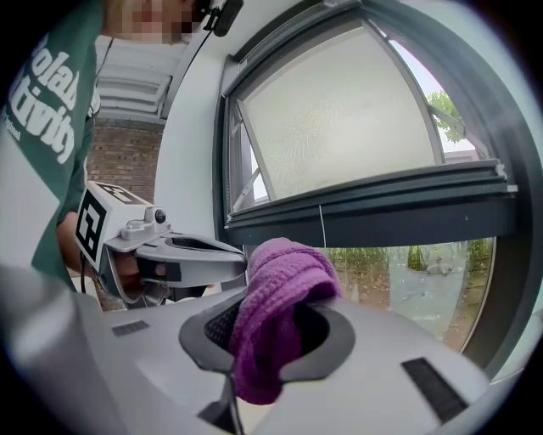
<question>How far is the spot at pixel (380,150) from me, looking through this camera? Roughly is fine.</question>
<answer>The range from the camera to the spot at pixel (380,150) is 331 millimetres.</answer>
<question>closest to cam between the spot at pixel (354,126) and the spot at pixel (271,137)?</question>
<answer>Comparing the spot at pixel (354,126) with the spot at pixel (271,137), the nearer to the camera is the spot at pixel (354,126).</answer>
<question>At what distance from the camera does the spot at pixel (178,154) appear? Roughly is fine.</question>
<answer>The scene depth at the spot at pixel (178,154) is 441 millimetres.</answer>
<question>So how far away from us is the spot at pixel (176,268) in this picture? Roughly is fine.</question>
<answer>The distance from the camera to the spot at pixel (176,268) comes out to 85 millimetres.</answer>
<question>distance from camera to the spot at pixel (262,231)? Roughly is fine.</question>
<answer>The camera sees the spot at pixel (262,231) at a depth of 387 millimetres.</answer>
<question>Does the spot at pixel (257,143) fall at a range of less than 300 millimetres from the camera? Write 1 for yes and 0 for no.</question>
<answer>0</answer>
